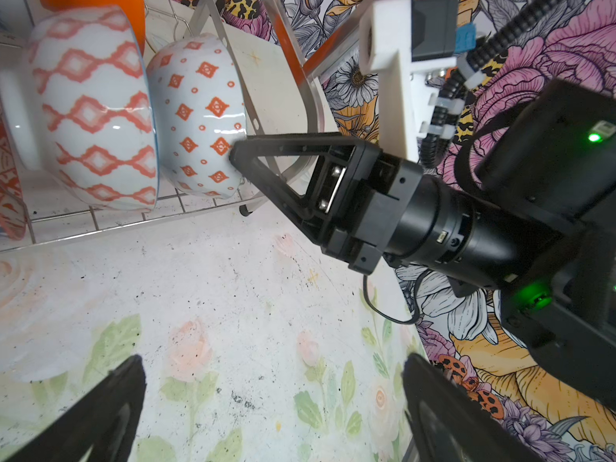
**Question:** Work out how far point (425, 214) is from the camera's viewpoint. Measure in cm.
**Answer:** 17.5

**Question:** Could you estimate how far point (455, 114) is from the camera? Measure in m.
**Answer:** 0.177

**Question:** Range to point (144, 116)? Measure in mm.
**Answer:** 120

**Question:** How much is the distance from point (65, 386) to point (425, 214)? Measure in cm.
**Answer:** 26.8

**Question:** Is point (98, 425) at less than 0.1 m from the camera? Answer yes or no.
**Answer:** Yes

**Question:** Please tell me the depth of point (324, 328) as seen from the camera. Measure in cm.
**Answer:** 38.2

